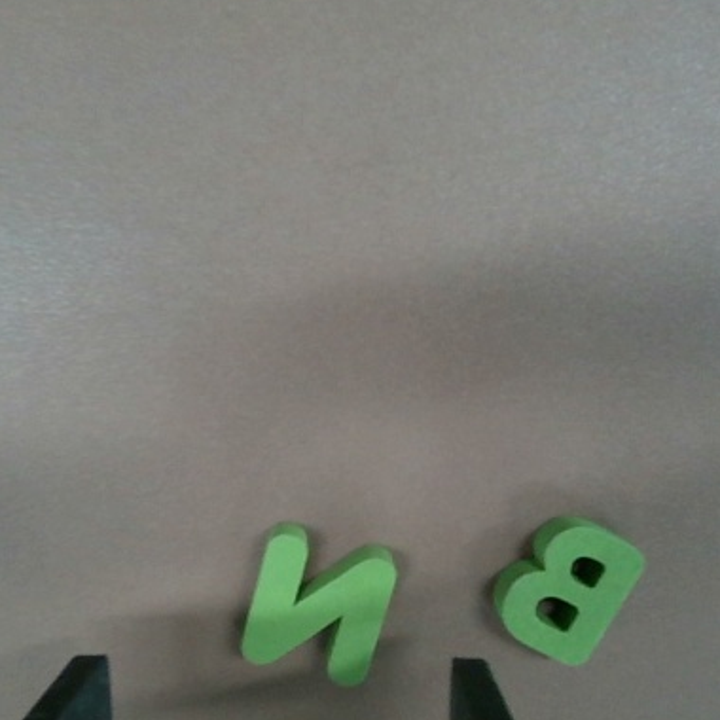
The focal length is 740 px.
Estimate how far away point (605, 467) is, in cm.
16.9
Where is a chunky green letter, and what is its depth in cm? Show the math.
Location: (345, 597)
Edge pixels: (257, 588), (383, 622)
Size in pixels = sqrt((383 - 257)^2 + (622 - 588)^2) = 131 px
Physical size: about 3.0 cm
Distance = focal length * physical size / size in pixels = 740 * 3.0 / 131 = 16.9 cm
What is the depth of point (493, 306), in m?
0.16
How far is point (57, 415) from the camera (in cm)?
16.5
